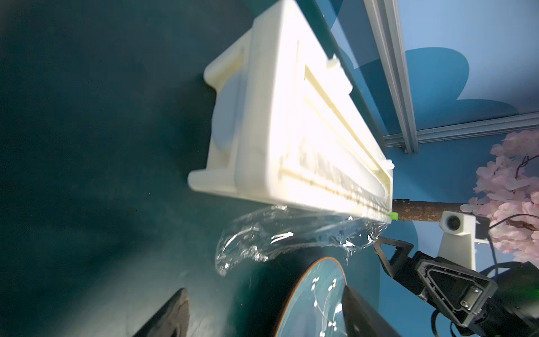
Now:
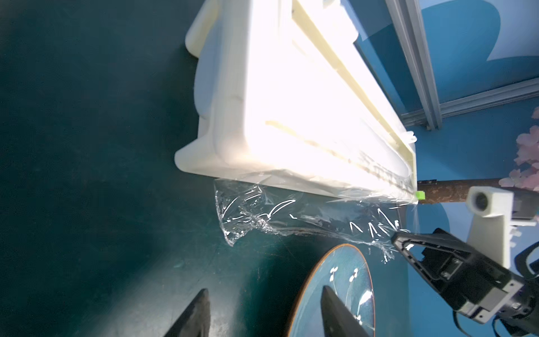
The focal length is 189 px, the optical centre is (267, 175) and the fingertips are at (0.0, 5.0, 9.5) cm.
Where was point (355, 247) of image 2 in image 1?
[335, 260]
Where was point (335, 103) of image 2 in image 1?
[329, 140]
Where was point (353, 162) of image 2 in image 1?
[339, 193]
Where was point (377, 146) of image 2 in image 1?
[360, 173]
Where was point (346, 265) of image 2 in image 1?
[327, 275]
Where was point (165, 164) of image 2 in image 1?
[179, 182]
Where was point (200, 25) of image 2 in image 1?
[222, 67]
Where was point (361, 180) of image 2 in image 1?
[344, 207]
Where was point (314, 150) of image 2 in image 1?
[312, 188]
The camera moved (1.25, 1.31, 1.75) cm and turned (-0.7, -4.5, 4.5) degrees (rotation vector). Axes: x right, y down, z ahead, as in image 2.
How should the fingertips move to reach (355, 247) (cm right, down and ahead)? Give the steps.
Same point in image 1: (335, 260)
Lens distortion: small
With the camera's turn undone = (335, 260) rotated by (0.7, 4.5, -4.5) degrees = (359, 254)
Disparity in y = 254 - 247 = 7 px, too small to triangulate
Depth ≈ 22.9 cm
Right of the camera ≈ 10.7 cm
Down from the camera ≈ 8.2 cm
Offset = (right, down, depth) - fingertips = (10.7, 8.2, 22.9) - (0.0, 5.0, 9.5) = (10.7, 3.2, 13.4) cm
Is that point where the fingertips would close? no
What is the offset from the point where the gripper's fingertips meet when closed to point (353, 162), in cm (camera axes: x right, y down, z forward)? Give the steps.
Same point in image 1: (339, 193)
Lens distortion: small, but non-square pixels can throw off triangulation
Depth ≈ 11.1 cm
Right of the camera = (x - centre x) × depth / focal length = (353 - 267) × 11.1 / 189 = 5.1 cm
Down from the camera = (y - centre y) × depth / focal length = (162 - 175) × 11.1 / 189 = -0.8 cm
Offset = (right, down, depth) - fingertips = (5.1, -0.8, 11.1) - (0.0, 5.0, 9.5) = (5.1, -5.8, 1.6) cm
Is that point where the fingertips would close? no
